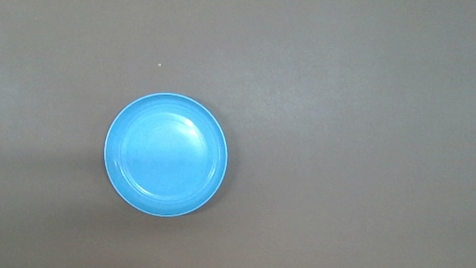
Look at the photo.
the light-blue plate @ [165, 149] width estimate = 7.7 in
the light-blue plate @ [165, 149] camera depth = 22.0 in
